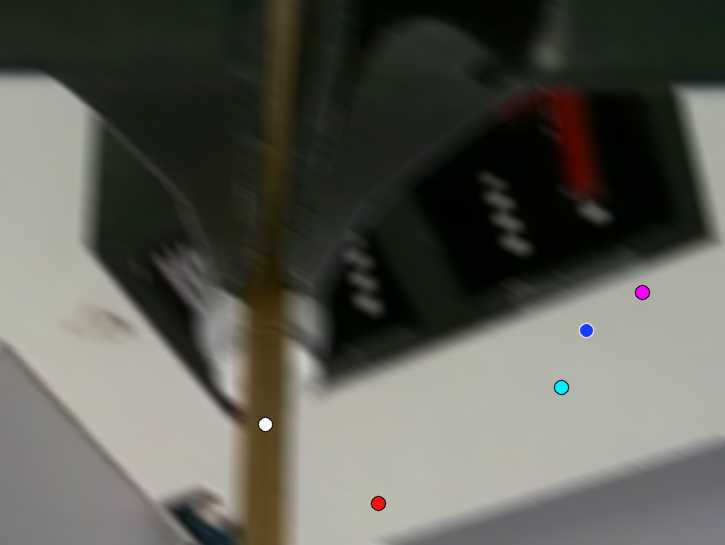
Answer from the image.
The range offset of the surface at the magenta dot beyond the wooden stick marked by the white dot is 16.9 inches.
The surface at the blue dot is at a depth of 23.6 inches.
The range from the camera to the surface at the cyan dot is 24.8 inches.
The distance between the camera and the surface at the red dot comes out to 26.9 inches.
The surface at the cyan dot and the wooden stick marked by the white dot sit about 19.4 inches from each other.
